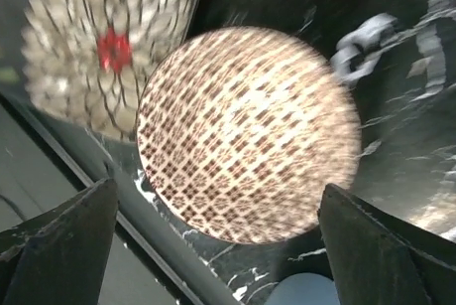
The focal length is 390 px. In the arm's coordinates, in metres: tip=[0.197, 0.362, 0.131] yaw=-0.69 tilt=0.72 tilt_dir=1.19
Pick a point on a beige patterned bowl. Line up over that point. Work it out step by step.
Beige patterned bowl: at (249, 124)
Going straight down, the gripper lands at: (240, 160)
Offset right in the image ≈ 0.005 m
Offset up in the image ≈ 0.018 m
Image right, in the arm's axes = (cos(yaw), sin(yaw)) = (cos(-0.69), sin(-0.69)) = (0.771, -0.637)
Image up, in the arm's axes = (-sin(yaw), cos(yaw)) = (0.637, 0.771)
Move = offset right * image right + offset up * image up = 0.005 * (0.771, -0.637) + 0.018 * (0.637, 0.771) = (0.015, 0.011) m
Goal = tip + move = (0.197, 0.362) + (0.015, 0.011) = (0.212, 0.373) m
Length of the move = sqrt(0.015^2 + 0.011^2) = 0.019 m
Lined up before moving (within 0.02 m)? 0.019 < 0.02, so yes
